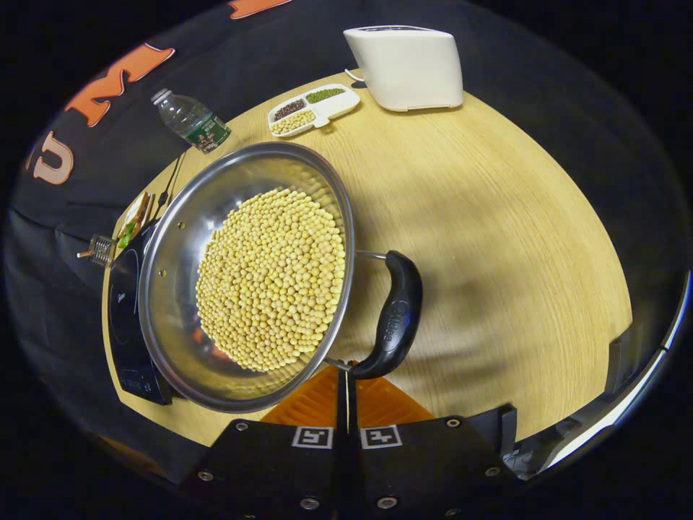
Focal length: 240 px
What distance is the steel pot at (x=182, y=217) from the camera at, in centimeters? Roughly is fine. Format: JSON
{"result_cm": 22}
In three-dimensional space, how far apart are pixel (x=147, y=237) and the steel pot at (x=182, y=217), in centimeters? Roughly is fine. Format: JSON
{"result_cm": 13}
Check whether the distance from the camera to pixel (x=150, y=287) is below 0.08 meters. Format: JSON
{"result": false}
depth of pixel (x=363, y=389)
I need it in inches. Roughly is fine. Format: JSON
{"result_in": 4}
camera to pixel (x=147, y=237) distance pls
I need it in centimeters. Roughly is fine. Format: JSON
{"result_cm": 27}
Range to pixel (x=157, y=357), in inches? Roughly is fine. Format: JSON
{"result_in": 6}
